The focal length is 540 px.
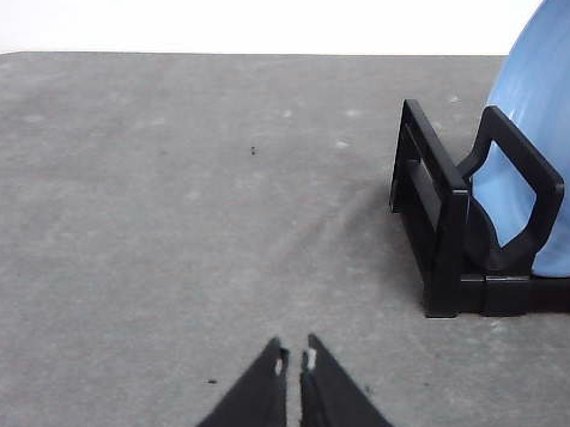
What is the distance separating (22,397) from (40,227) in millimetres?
148

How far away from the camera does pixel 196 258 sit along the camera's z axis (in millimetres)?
341

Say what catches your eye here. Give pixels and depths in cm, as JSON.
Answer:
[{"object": "black rack", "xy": [459, 237], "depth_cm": 26.9}]

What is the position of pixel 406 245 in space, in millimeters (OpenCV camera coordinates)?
(79, 21, 352)

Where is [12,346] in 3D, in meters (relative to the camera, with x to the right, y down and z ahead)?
(-0.138, 0.068, 0.280)

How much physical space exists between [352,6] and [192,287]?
500 mm

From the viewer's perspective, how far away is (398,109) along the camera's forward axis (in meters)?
0.556

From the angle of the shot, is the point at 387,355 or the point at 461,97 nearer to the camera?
the point at 387,355

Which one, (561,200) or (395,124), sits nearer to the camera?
(561,200)

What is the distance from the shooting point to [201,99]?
1.891ft

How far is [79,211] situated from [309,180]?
0.562 ft

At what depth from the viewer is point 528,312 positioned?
0.298 m

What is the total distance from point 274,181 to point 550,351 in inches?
9.05

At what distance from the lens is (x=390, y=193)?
0.394m

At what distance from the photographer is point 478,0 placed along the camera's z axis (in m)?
0.684

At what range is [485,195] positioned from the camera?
1.181 feet

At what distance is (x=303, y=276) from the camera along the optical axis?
325mm

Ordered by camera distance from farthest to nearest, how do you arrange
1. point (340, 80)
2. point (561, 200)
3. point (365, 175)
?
point (340, 80) > point (365, 175) > point (561, 200)
